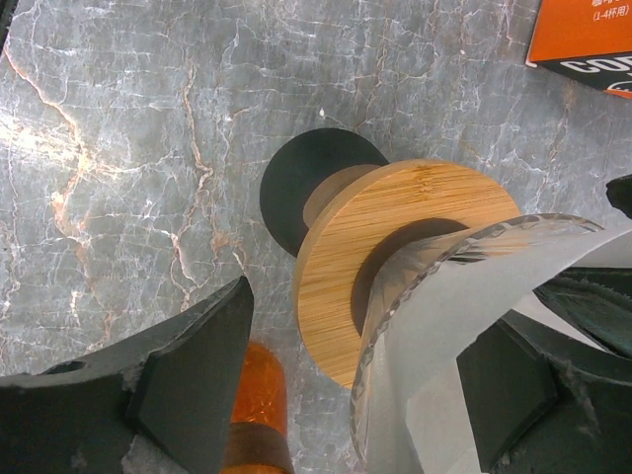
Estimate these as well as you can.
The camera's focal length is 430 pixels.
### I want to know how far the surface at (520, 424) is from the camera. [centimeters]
Depth: 8.2 centimeters.

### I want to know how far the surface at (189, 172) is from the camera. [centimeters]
Depth: 26.7 centimeters.

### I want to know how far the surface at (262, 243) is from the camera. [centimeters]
Depth: 29.5 centimeters.

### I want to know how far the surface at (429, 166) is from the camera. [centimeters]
Depth: 14.5 centimeters.

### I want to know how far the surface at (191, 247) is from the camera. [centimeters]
Depth: 28.4 centimeters.

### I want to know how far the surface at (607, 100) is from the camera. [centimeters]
Depth: 32.7 centimeters.

